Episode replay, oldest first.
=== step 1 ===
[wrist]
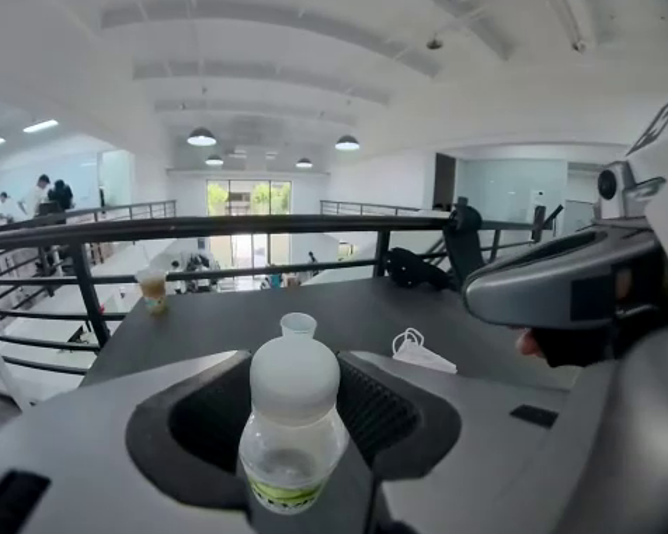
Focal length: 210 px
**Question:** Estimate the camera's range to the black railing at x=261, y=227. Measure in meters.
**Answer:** ~0.8 metres

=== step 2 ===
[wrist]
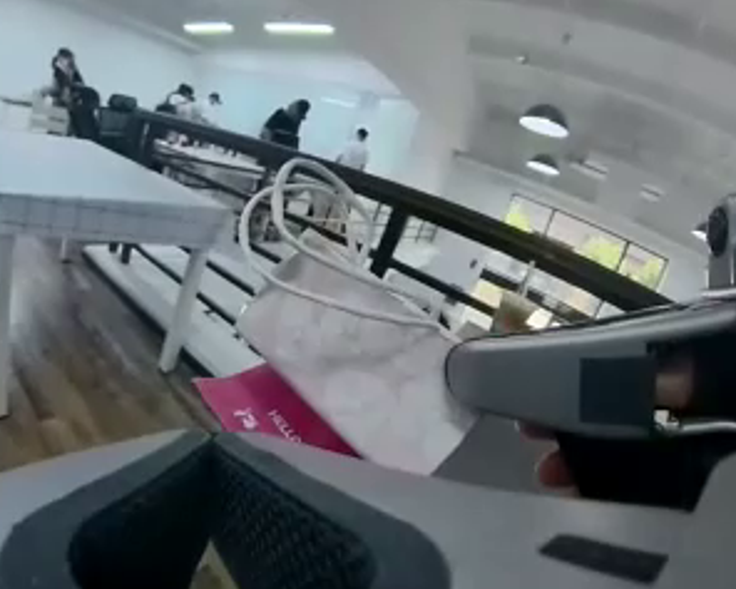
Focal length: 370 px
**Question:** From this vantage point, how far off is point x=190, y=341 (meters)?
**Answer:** ~1.5 metres

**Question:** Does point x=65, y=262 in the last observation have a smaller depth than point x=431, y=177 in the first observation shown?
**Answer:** yes

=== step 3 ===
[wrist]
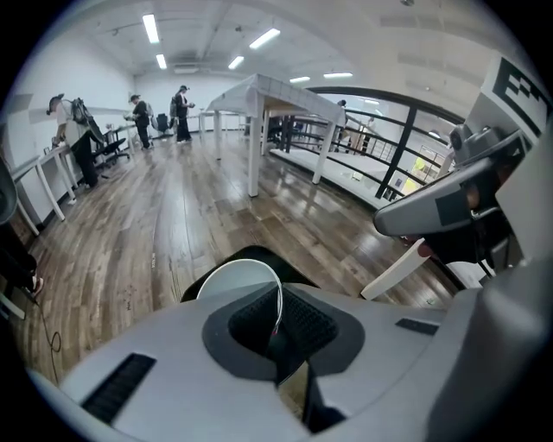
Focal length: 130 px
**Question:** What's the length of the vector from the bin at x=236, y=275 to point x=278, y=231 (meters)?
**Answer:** ~0.6 metres

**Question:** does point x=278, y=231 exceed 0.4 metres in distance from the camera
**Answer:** yes

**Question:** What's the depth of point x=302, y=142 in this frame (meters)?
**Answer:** ~2.1 metres

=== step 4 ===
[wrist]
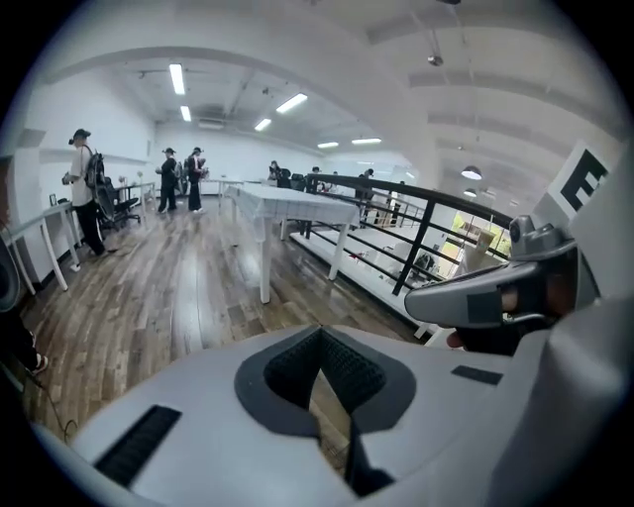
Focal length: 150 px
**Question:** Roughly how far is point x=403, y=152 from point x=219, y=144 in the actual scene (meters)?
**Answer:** ~6.1 metres

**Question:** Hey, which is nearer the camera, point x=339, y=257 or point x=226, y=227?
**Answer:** point x=339, y=257

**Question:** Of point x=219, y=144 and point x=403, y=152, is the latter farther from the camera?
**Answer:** no

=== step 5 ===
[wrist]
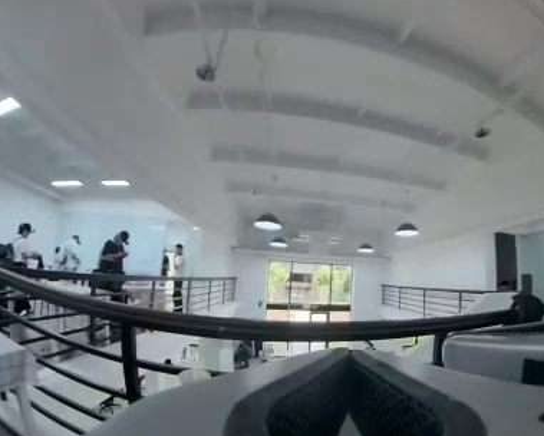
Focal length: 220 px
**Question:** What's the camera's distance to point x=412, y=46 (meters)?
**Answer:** ~1.8 metres

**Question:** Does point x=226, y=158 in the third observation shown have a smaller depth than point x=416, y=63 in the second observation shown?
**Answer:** yes

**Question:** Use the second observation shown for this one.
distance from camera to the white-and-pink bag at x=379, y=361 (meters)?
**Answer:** ~0.2 metres

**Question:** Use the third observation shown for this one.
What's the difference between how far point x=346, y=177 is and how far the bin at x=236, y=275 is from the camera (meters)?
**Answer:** ~1.2 metres

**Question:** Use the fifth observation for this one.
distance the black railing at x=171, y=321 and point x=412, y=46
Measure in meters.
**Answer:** ~3.2 metres

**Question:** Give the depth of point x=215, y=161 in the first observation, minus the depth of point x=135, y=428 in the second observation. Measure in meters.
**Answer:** 4.5 metres

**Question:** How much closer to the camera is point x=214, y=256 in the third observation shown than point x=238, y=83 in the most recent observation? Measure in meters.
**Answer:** 2.8 metres

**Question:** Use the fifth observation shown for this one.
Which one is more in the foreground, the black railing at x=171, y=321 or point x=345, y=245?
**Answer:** the black railing at x=171, y=321

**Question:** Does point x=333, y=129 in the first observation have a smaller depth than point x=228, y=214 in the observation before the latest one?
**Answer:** no

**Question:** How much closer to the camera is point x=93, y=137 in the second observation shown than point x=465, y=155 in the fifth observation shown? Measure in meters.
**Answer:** 1.2 metres

